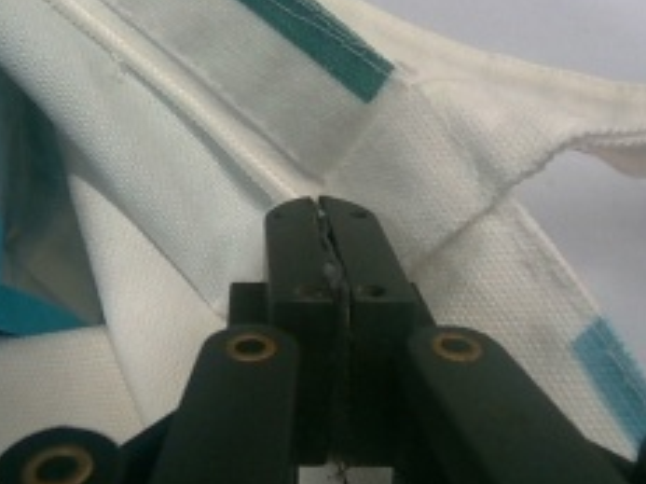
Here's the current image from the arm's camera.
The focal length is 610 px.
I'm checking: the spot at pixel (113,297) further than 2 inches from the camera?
Yes.
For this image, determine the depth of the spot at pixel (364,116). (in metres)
0.113 metres.
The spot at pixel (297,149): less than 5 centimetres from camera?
No.
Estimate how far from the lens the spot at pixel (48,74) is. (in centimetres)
12.6 centimetres.
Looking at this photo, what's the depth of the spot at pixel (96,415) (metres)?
0.128 metres.
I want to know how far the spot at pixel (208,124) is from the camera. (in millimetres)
114 millimetres.
